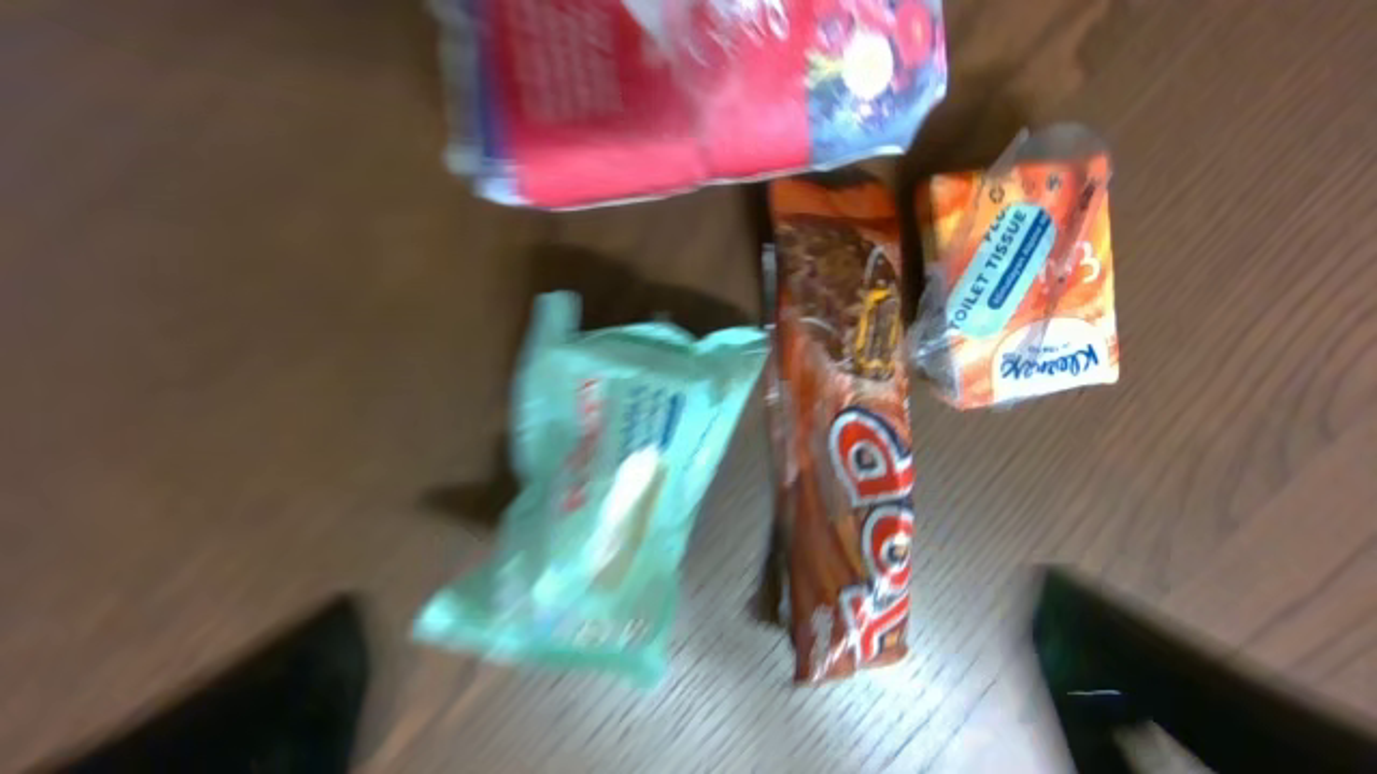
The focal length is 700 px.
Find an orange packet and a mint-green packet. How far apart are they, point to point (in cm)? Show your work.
Orange packet: at (1016, 332), depth ≈ 21.4 cm
Mint-green packet: at (629, 396), depth ≈ 20.0 cm
Offset across the image ≈ 12.0 cm
Depth offset = 21.4 - 20.0 = 1.4 cm
Straight-line distance = √(offset across the image² + depth offset²) = √(12.0² + 1.4²) = 12.1 cm
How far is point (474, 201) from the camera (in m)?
0.219
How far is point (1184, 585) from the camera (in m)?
0.281
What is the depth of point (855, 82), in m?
0.172
